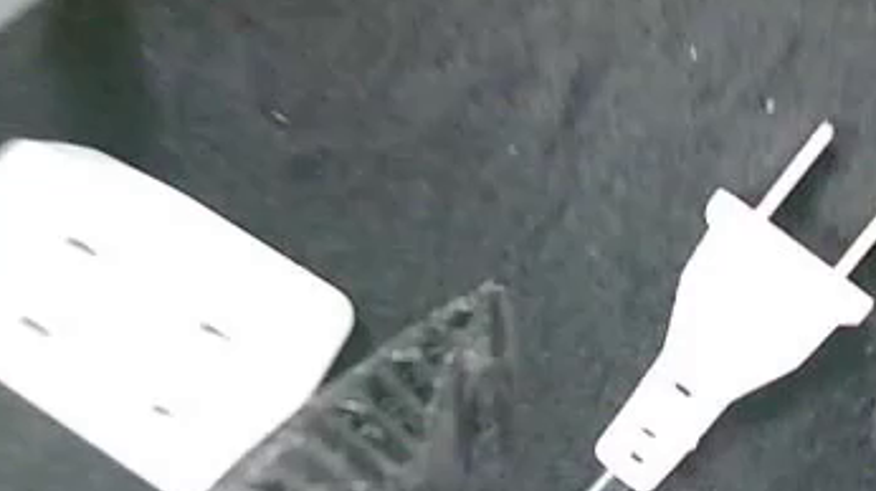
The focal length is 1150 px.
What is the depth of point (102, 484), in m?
0.17
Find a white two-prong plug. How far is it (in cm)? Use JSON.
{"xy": [755, 317], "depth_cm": 15.6}
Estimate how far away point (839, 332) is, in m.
0.16
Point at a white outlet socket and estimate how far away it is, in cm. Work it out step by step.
Position in the image: (137, 312)
Edge pixels: (49, 415), (188, 195)
Size in pixels = √((188 − 49)² + (415 − 195)²) = 260 px
Real size ≈ 3.4 cm
Distance = focal length × real size / size in pixels = 1150 × 3.4 / 260 = 15.0 cm
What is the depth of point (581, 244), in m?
0.16
